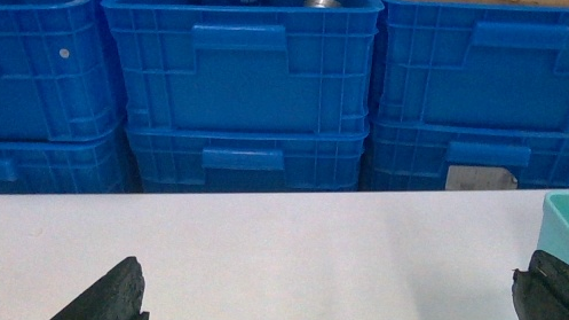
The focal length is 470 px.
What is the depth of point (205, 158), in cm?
59.0
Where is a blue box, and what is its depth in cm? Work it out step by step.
Location: (278, 67)
Edge pixels: (118, 43), (371, 45)
Span in the image = √((371 - 118)² + (45 - 43)²) = 253 px
Physical span ≈ 29.1 cm
Distance = focal length × physical span / span in the image = 470 × 29.1 / 253 = 54.1 cm
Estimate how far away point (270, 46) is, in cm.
51.4
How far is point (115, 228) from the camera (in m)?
0.512
